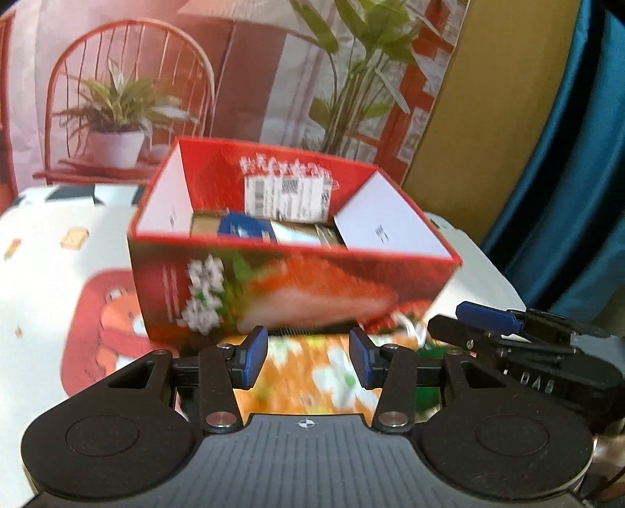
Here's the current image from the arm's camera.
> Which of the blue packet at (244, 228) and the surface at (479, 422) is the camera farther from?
The blue packet at (244, 228) is further away.
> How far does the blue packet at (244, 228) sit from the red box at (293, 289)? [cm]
Roughly 15.0 centimetres.
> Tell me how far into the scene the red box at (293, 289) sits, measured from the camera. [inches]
Roughly 9.6 inches from the viewpoint.
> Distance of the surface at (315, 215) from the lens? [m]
About 0.466 metres from the camera.
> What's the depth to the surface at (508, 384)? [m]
Its depth is about 0.066 metres.
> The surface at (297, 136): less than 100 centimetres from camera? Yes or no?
yes
